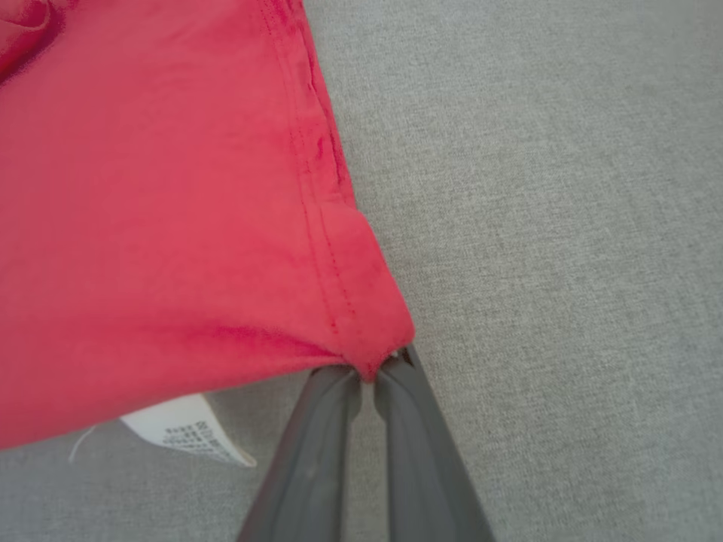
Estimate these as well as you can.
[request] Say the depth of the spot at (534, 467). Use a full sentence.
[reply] The distance between the camera and the spot at (534, 467) comes out to 12.2 cm.
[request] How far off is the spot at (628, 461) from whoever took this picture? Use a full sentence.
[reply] The range from the camera to the spot at (628, 461) is 11.9 cm.
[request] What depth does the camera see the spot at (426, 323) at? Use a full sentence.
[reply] The camera sees the spot at (426, 323) at a depth of 14.5 cm.
